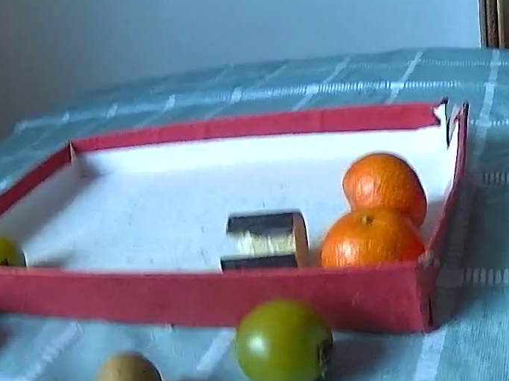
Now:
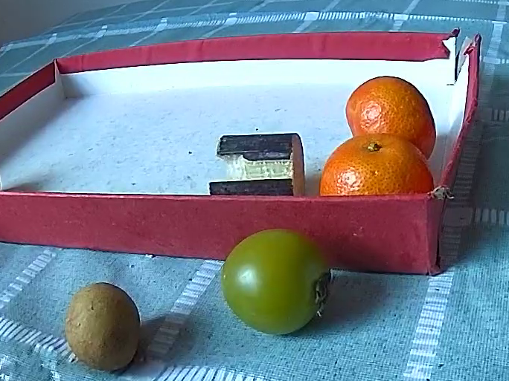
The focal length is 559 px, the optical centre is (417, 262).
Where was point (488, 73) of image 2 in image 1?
[480, 136]
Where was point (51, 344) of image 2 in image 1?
out of view
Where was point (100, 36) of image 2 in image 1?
[111, 115]
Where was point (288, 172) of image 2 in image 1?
[291, 247]
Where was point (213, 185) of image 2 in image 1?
[224, 260]
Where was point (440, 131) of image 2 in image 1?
[432, 199]
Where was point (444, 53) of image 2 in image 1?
[435, 122]
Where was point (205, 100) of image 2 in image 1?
[215, 178]
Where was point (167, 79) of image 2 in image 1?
[178, 159]
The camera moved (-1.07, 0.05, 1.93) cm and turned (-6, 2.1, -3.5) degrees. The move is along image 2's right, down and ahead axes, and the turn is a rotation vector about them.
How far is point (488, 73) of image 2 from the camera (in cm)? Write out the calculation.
Match in image 1: (480, 136)
Lens distortion: too large to triangulate
Depth ≈ 36.8 cm
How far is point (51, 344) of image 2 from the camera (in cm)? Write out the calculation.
Match in image 1: out of view, so can't triangulate
Depth ≈ 17.4 cm
